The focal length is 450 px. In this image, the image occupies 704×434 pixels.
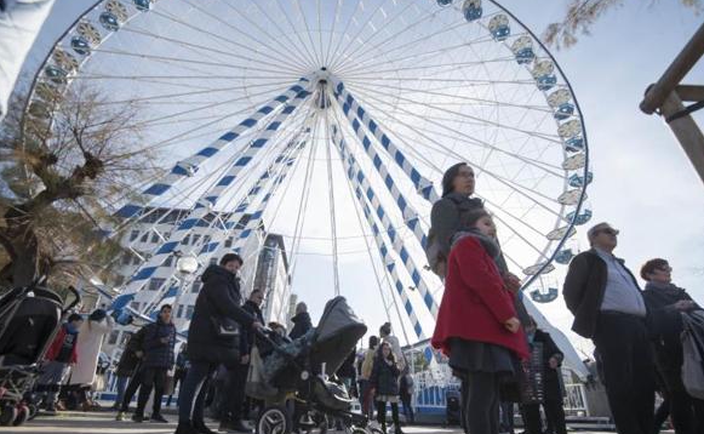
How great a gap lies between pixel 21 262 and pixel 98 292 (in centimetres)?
253

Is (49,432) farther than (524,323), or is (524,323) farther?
(49,432)

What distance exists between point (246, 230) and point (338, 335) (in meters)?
8.37

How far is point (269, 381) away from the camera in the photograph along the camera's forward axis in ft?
12.4

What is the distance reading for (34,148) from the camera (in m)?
9.19

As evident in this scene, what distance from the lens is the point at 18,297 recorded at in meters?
4.16

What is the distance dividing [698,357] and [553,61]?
10.2 meters

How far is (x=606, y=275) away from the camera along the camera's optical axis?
3.11 m

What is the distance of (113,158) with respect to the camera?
9.75 m

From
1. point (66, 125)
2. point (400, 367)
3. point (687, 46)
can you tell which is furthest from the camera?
point (66, 125)

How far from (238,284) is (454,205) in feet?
7.80

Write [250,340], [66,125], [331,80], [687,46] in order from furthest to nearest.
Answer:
[331,80] → [66,125] → [250,340] → [687,46]

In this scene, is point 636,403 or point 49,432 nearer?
point 636,403

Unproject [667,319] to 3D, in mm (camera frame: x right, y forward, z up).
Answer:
(2489, 3561, -809)

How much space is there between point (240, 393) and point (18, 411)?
6.88ft

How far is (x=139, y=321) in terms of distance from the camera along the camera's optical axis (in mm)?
10282

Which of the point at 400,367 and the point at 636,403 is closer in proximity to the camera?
the point at 636,403

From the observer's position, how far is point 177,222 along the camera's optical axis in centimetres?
1137

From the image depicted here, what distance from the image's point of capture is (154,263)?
9.95 metres

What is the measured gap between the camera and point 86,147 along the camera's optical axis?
30.9 feet

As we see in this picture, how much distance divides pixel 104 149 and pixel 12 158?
64.8 inches

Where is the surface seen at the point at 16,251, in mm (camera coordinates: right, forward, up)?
(-6707, 9066, -691)

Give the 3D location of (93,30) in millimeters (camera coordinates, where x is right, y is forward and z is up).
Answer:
(-6378, 11213, 4597)
